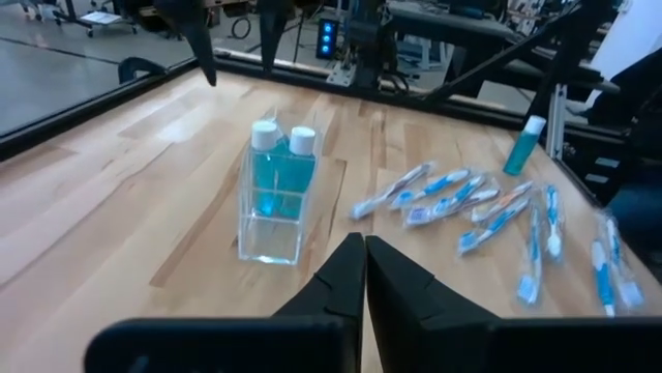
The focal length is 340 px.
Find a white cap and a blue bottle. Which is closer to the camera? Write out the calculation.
White cap: at (302, 139), depth ≈ 28.8 cm
Blue bottle: at (528, 140), depth ≈ 46.3 cm
Compare the depths: 28.8 < 46.3
Closer to the camera: white cap
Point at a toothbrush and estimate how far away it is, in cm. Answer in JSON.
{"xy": [472, 238], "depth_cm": 34.4}
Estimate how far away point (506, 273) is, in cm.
31.8
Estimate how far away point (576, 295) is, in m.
0.307
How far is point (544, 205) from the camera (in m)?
0.426
